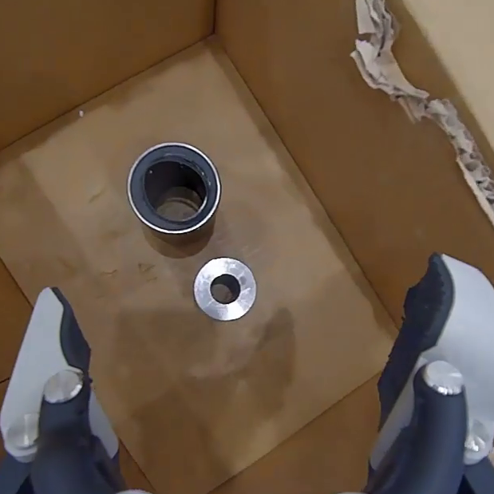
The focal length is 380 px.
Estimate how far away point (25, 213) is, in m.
0.259
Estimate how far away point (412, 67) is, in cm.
14.7
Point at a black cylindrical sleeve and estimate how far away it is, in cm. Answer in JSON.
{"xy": [173, 187], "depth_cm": 24.0}
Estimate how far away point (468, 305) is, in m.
0.088
